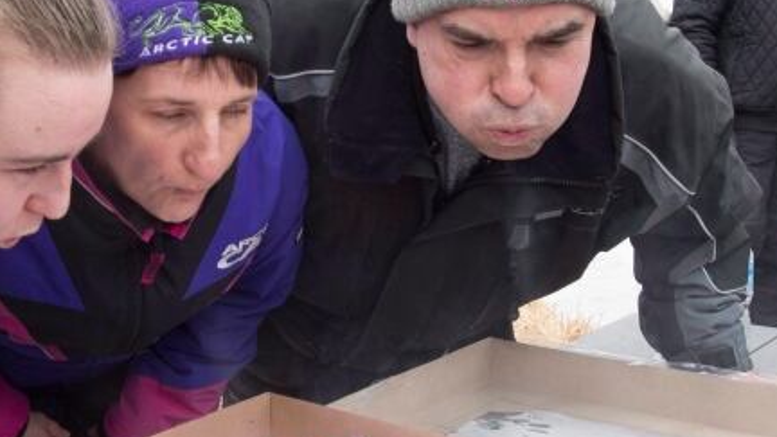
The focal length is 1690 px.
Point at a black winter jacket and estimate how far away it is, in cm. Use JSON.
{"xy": [504, 213], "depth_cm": 191.3}
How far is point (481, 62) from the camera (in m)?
1.772
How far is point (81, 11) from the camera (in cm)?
144.9
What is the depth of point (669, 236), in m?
2.077
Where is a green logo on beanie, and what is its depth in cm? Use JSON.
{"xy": [189, 27], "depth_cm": 160.9}
